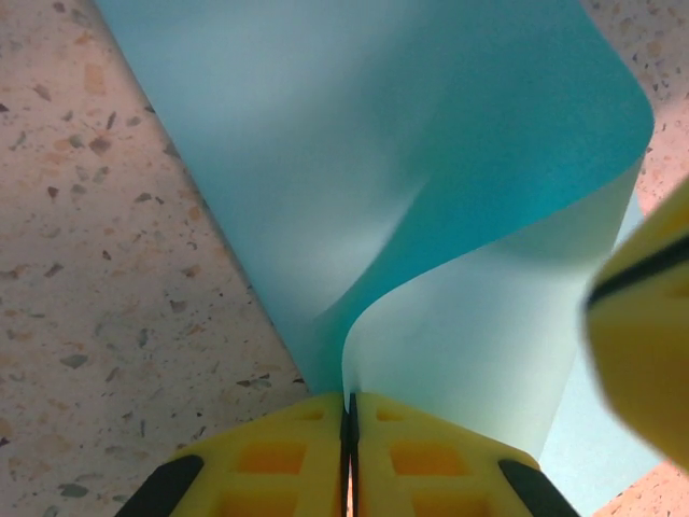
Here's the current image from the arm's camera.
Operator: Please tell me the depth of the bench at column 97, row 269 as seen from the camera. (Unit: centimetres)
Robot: About 7.8 centimetres
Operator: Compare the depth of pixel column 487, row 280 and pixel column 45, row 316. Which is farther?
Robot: Pixel column 487, row 280
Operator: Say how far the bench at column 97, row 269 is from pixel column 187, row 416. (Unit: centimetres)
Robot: About 3.4 centimetres
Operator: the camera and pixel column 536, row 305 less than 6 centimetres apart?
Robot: No
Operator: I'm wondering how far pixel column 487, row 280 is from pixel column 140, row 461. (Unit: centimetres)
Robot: About 8.5 centimetres
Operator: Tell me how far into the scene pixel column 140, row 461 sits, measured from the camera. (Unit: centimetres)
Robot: About 8.5 centimetres
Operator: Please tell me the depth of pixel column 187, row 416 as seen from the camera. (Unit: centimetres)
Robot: About 8.6 centimetres
